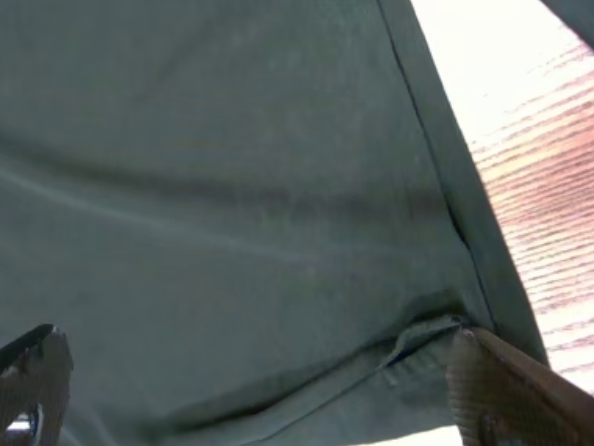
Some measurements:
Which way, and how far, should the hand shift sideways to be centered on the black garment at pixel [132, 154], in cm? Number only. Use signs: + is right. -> -7.1
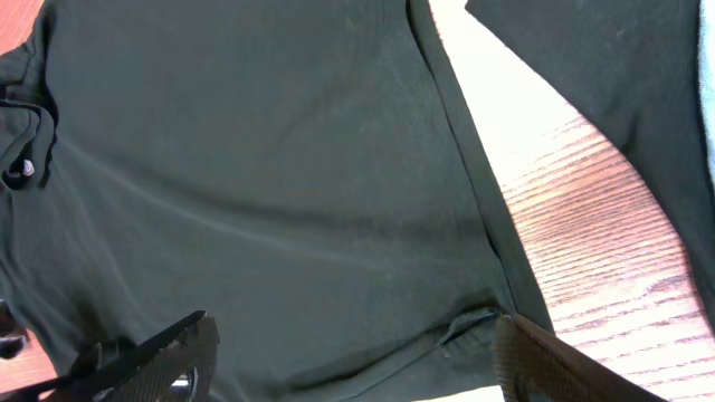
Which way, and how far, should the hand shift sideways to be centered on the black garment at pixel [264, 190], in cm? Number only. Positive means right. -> -7.0
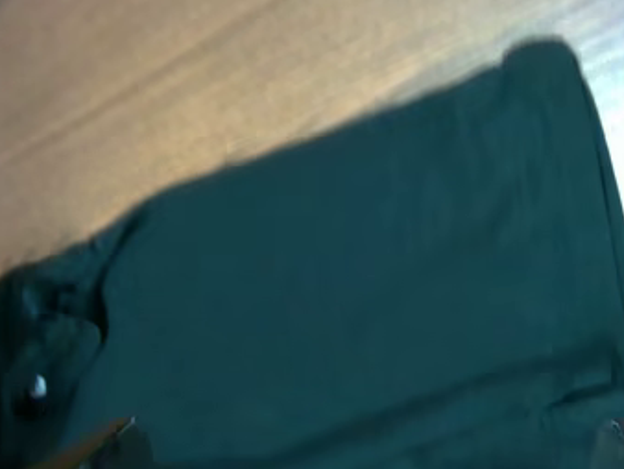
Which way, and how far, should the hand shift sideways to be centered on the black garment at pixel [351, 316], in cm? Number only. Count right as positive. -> -1.2
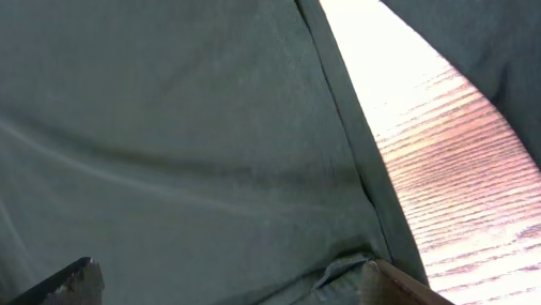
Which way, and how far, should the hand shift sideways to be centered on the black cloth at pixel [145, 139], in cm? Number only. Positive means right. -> -6.9
